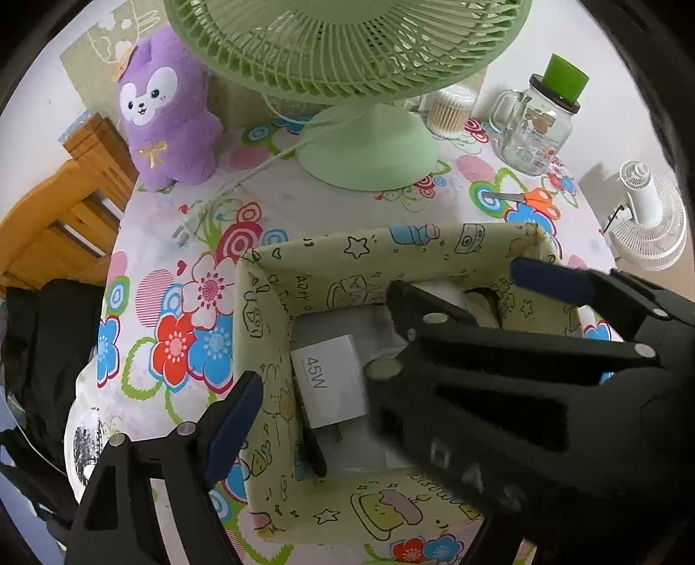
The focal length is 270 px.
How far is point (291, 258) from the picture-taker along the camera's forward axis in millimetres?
137

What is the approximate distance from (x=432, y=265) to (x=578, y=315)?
10.2 cm

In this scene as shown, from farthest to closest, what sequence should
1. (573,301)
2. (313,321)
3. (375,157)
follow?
(375,157)
(313,321)
(573,301)

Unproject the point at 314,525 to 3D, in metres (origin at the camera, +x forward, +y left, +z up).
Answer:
(0.097, 0.017, -0.109)

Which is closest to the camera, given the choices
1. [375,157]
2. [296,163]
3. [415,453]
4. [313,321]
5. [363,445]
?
[415,453]

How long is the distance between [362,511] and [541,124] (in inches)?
16.12

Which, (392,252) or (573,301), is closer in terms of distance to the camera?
(573,301)

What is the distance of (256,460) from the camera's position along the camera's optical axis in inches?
4.02

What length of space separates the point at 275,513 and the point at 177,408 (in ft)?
0.50

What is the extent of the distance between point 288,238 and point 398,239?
0.470 feet

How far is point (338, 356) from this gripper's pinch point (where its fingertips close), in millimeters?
47

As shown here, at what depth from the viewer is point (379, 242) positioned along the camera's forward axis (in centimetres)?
13.6

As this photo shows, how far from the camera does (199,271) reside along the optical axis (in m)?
0.24

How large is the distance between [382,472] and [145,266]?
12.46 inches

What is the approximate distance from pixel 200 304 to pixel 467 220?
28.4 centimetres

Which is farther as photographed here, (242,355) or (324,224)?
(324,224)

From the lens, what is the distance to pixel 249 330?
124 mm

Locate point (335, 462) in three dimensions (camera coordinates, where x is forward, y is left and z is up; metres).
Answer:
(0.176, 0.011, -0.120)

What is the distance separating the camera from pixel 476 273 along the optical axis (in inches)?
6.95

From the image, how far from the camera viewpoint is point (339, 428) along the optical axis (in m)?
0.18

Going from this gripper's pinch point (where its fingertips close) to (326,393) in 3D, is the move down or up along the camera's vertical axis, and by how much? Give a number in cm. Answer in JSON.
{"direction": "down", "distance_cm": 2.5}

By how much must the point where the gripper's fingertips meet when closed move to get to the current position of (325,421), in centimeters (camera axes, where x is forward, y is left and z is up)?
(3.4, 1.6, -4.4)

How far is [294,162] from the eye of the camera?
283 millimetres

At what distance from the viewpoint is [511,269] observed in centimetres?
13.3

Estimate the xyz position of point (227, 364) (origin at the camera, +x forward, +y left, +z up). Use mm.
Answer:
(209, 105, -53)

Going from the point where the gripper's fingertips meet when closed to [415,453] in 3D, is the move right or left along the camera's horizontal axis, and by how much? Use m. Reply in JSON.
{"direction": "right", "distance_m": 0.017}

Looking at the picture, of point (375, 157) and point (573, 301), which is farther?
point (375, 157)
